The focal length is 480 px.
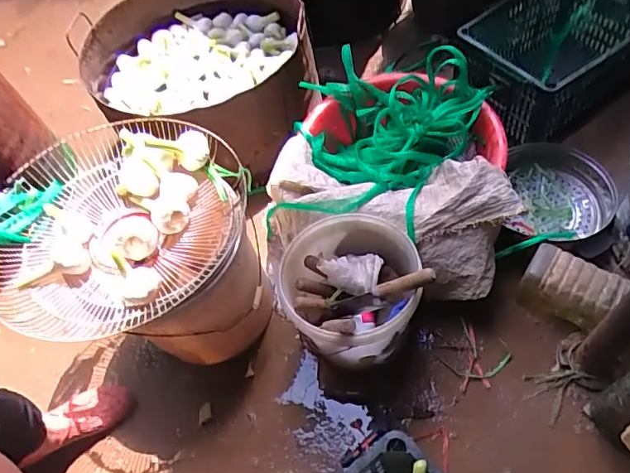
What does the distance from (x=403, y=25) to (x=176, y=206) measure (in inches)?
36.79

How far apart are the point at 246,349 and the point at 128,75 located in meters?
0.759

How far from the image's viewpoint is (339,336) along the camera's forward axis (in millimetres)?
778

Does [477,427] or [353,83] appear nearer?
[477,427]

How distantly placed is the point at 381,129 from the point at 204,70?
47.1 cm

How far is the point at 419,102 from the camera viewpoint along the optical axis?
1087mm

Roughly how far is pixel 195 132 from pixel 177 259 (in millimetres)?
222

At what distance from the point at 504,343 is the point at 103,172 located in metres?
0.823

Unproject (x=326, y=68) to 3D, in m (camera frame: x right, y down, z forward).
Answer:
(0.038, -0.495, 1.450)

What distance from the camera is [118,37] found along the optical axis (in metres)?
1.354

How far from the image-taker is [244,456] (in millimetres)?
918

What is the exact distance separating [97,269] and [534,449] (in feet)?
2.731

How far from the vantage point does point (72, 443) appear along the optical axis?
0.962 metres

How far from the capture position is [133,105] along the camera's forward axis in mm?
1247

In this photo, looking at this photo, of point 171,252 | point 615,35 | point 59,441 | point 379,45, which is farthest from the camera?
point 379,45

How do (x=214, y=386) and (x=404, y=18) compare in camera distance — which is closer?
(x=214, y=386)

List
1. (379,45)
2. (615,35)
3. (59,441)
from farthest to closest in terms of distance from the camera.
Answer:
(379,45)
(615,35)
(59,441)

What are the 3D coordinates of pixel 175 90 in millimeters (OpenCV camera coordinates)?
(-336, -353, 1220)

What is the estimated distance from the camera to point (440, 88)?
1060 mm

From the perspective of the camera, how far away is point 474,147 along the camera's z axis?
1044mm

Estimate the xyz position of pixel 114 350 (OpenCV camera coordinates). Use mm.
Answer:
(-431, 249, 1077)

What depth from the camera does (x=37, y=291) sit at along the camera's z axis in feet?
2.551
